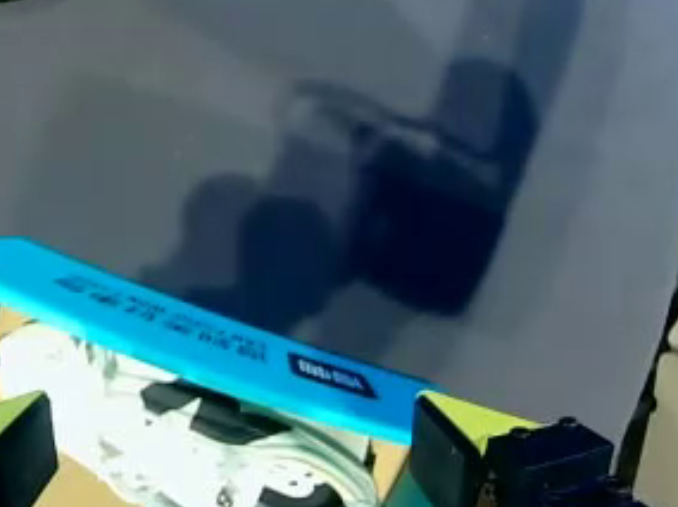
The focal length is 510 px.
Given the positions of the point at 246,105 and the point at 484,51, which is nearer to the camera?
the point at 246,105

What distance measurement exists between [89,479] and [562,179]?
1.560ft

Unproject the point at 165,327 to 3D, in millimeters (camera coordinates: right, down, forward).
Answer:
(-99, 44, 279)

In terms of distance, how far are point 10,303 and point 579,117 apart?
18.04 inches

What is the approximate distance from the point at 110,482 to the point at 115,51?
318 millimetres

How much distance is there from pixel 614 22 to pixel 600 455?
49.1 centimetres

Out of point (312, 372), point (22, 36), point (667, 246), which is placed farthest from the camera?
point (667, 246)

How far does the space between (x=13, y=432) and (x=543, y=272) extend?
410 millimetres

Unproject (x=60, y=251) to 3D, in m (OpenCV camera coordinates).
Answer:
(-0.213, 0.001, 0.347)

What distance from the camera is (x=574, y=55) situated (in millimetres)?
410

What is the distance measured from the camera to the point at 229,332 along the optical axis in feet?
1.074

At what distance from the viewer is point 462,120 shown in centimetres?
39.3

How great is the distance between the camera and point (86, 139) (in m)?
0.346

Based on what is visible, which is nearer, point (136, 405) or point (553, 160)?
point (136, 405)

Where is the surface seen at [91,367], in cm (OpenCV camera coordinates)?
(-15.1, 7.5, 28.3)

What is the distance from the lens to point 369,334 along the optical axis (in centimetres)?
38.8

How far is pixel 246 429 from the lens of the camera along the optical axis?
0.301 meters

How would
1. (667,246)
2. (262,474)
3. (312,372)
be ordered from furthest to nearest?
(667,246)
(312,372)
(262,474)

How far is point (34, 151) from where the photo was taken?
1.114 feet

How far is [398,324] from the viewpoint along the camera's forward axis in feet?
1.285

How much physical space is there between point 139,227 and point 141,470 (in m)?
0.180

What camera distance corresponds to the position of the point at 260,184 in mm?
369

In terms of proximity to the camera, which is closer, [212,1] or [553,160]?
[212,1]
